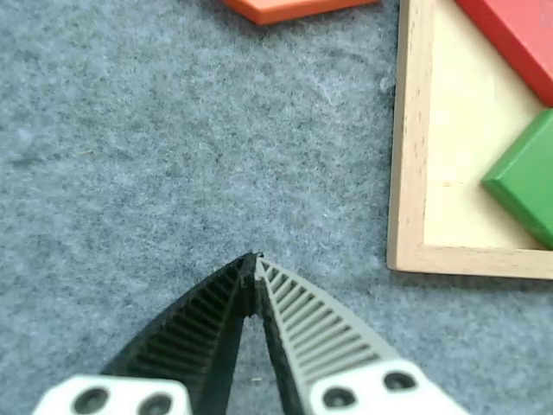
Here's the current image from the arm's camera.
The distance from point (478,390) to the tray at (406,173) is 8 cm.
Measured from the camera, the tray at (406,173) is 13 cm away.
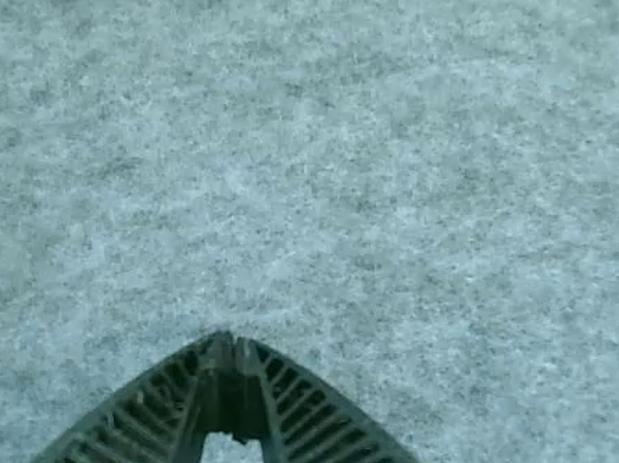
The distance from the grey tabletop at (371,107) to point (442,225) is 4 cm.
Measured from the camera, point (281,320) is 16 cm away.
